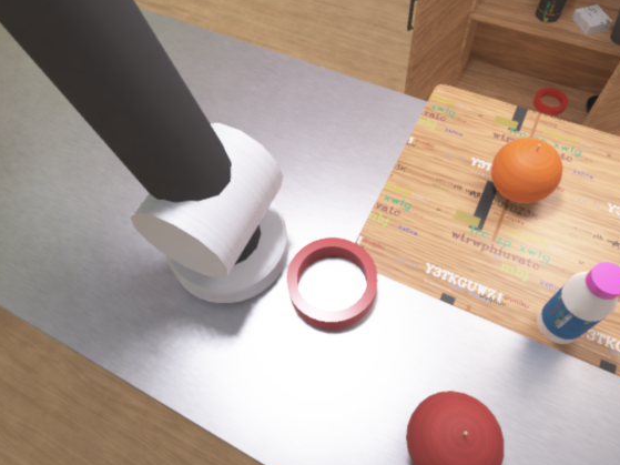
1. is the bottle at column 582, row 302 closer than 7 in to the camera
No.
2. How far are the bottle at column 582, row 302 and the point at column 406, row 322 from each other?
6.7 in.
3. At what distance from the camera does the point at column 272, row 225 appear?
21.9 in.
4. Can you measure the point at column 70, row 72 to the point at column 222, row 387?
12.9 in.
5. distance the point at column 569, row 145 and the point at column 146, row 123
20.9 in.
